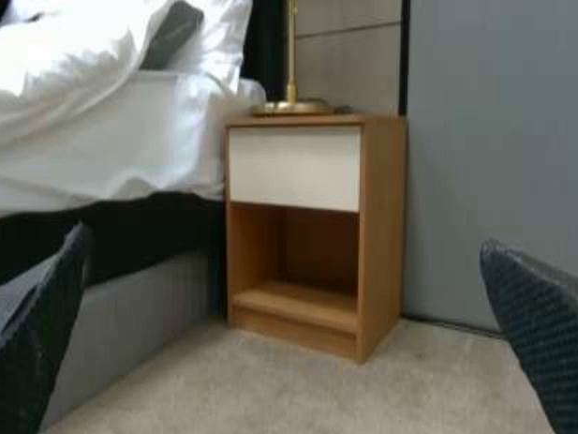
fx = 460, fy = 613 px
<question>Which is closest to the camera between the nightstand @ column 314, row 233 and the point at column 150, row 29?</question>
<answer>the point at column 150, row 29</answer>
<question>Estimate the distance between the camera and the point at column 571, row 5.</question>
<answer>104.1 cm</answer>
<question>Given the point at column 565, row 364 and the point at column 246, row 345, return the one farther from the camera.</question>
<answer>the point at column 246, row 345</answer>
<question>Compute the depth of the point at column 539, row 67 in camera coordinates.</question>
<answer>107.7 cm</answer>
<question>The point at column 563, row 346 is how far from the camera?</question>
<answer>9.5 cm</answer>
<question>Is the gap between the camera and the point at column 397, row 303 smaller than 50 cm?</question>
<answer>no</answer>
